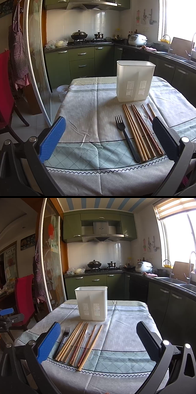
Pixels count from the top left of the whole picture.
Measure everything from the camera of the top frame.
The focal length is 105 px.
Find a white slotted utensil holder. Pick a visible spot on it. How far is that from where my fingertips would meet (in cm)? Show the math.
Where the fingertips would meet: at (108, 115), depth: about 13.1 cm
White slotted utensil holder: at (135, 81), depth: about 38.5 cm
Forward = object depth - fingertip depth = 38.5 - 13.1 = 25.4 cm
Right of the fingertips: about 10.0 cm
Down from the fingertips: about -6.3 cm
Total distance = sqrt(forward^2 + right^2 + down^2) = sqrt(25.4^2 + 10.0^2 + (-6.3)^2) = 28.0 cm
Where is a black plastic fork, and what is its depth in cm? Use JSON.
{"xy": [126, 138], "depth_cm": 27.6}
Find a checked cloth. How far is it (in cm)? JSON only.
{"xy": [92, 106], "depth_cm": 40.0}
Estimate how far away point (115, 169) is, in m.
0.191
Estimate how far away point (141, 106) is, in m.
0.405
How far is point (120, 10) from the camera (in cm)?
198.5
